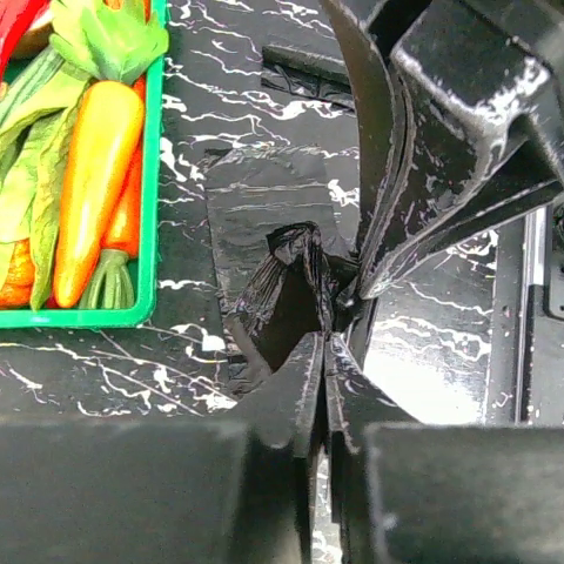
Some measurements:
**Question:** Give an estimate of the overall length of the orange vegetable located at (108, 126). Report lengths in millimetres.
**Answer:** 167 millimeters

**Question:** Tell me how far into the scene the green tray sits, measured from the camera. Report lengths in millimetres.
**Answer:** 333 millimeters

